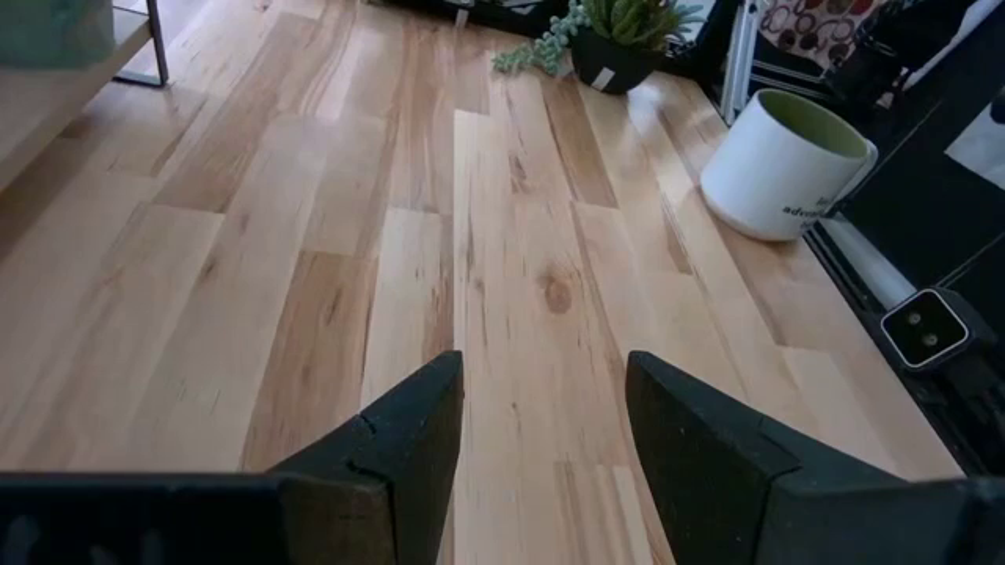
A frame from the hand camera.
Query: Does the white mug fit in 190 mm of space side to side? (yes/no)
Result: yes
